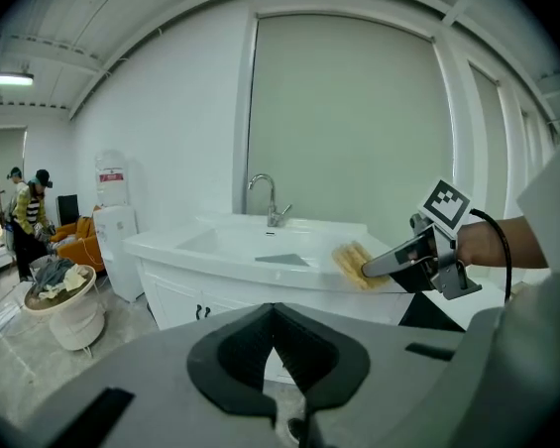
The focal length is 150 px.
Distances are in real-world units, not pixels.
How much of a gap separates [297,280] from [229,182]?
69.5 centimetres

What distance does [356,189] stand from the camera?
2.902 feet

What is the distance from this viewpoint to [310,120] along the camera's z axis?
842 millimetres

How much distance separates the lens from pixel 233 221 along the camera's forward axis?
821 mm

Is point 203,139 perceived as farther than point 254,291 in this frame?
Yes

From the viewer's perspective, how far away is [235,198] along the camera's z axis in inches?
34.45

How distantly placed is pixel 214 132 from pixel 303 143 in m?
0.548

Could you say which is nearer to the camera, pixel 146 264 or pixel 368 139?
pixel 146 264

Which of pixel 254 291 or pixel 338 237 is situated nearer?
pixel 254 291

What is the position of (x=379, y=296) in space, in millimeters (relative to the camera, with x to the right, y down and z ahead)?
(269, 191, 340)

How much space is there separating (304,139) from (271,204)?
0.491 metres

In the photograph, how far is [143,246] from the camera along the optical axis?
1.270 ft

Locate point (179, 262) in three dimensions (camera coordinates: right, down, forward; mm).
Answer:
(-294, 111, 377)

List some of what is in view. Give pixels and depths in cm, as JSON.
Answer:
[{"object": "pan", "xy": [281, 259], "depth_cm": 68.8}]

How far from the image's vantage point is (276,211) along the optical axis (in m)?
0.767

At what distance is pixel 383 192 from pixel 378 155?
9.42 inches

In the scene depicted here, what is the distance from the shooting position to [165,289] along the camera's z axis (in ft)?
1.485

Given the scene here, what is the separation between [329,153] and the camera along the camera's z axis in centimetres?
86.7
